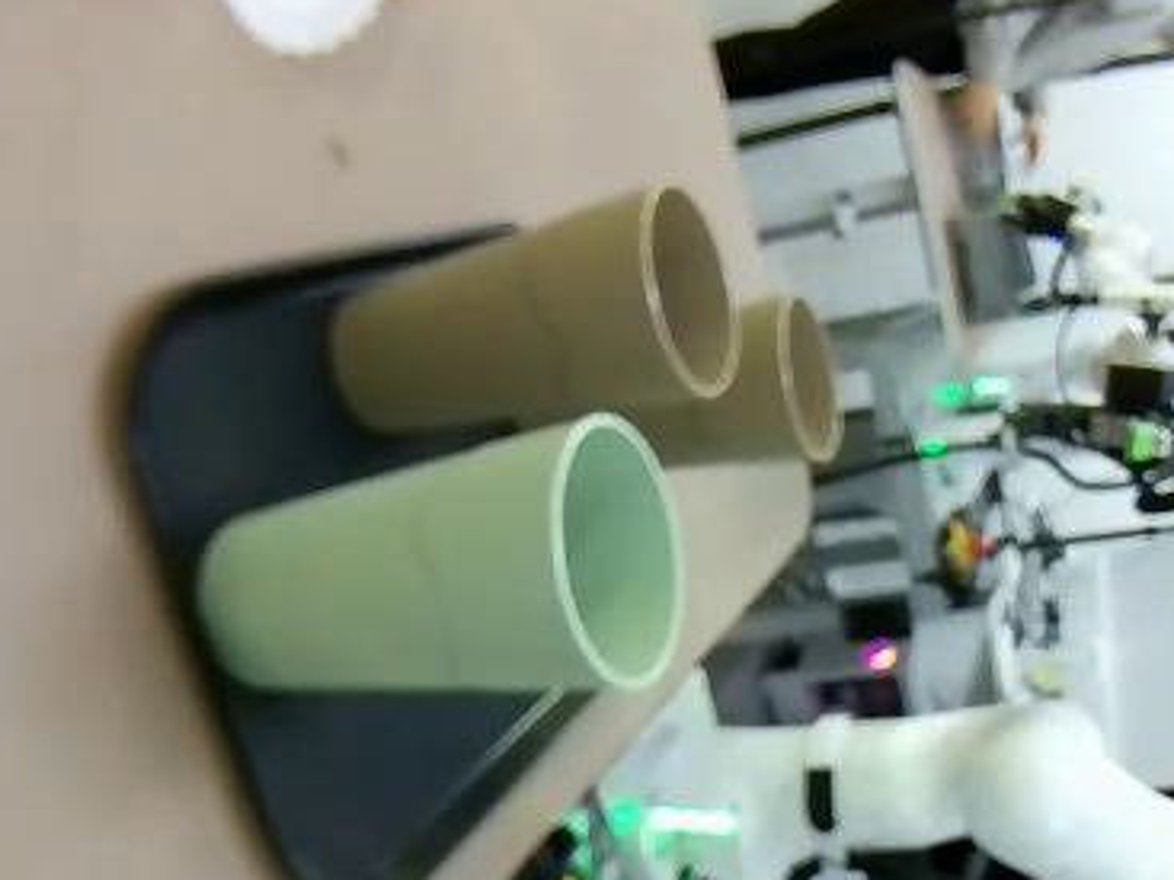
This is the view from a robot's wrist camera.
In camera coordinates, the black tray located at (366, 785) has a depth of 47.4 centimetres.
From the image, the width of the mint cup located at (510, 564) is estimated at 7.2 centimetres.
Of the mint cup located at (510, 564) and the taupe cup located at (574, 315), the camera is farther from the taupe cup.
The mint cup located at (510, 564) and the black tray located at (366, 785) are 18.9 centimetres apart.
